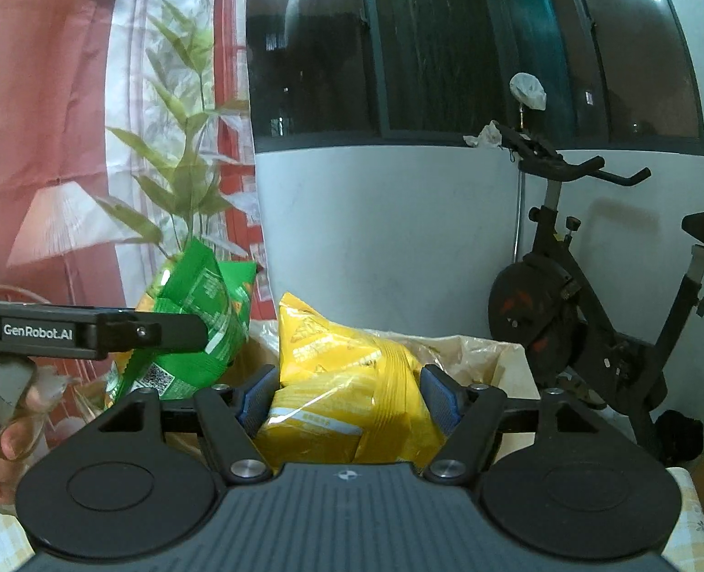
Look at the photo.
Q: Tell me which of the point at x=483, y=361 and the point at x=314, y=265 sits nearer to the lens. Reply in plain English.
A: That would be the point at x=483, y=361.
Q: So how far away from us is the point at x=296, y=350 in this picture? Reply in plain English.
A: The depth is 5.3 inches.
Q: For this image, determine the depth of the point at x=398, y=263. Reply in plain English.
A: I'd say 50.9 inches.
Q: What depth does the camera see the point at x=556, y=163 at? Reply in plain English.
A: Depth: 34.2 inches.
